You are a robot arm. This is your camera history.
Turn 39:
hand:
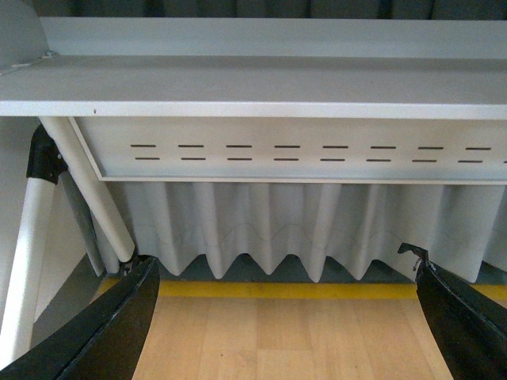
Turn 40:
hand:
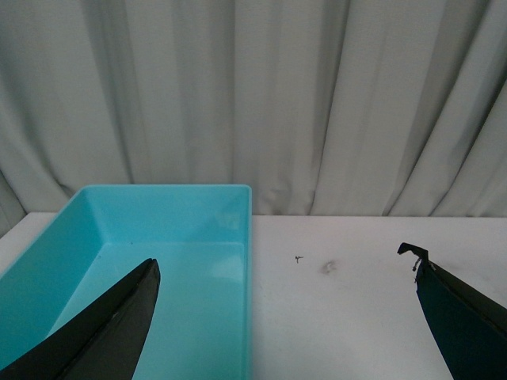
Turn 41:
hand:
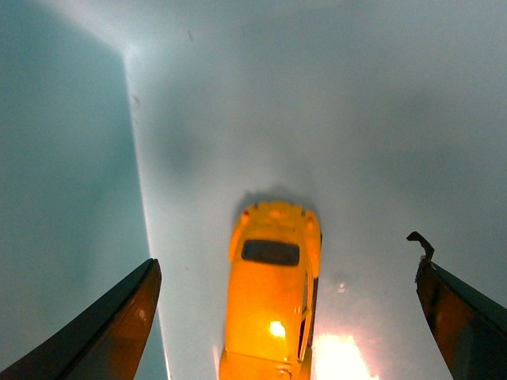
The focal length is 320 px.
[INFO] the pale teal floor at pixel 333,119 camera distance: 7 inches
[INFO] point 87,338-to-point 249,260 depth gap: 3 inches
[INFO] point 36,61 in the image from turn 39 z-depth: 22 inches
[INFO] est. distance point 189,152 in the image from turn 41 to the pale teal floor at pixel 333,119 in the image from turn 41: 3 inches
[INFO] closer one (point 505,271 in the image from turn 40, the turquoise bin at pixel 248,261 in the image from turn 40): the turquoise bin at pixel 248,261 in the image from turn 40
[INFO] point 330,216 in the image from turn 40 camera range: 22 inches
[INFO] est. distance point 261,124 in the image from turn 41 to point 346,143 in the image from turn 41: 2 inches
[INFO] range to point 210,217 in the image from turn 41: 7 inches
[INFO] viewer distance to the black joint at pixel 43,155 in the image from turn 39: 21 inches
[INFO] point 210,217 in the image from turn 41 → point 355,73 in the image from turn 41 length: 4 inches
